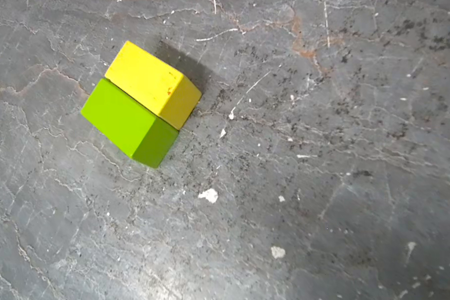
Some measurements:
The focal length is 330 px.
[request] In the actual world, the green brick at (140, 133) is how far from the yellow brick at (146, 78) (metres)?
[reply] The Euclidean distance from the green brick at (140, 133) to the yellow brick at (146, 78) measures 0.035 metres.
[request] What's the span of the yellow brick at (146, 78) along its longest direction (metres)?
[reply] The object referred to as the yellow brick at (146, 78) is roughly 0.064 metres long.
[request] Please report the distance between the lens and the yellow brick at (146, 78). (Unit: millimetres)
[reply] The yellow brick at (146, 78) is at a depth of 216 millimetres.
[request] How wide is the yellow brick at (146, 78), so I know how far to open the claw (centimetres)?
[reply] A gripper closing on the yellow brick at (146, 78) needs an opening of about 2.8 centimetres.
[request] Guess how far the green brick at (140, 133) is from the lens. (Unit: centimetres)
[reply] The range from the camera to the green brick at (140, 133) is 20.5 centimetres.
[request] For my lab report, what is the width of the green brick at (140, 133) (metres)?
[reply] The physical width of the green brick at (140, 133) comes out to 0.029 metres.
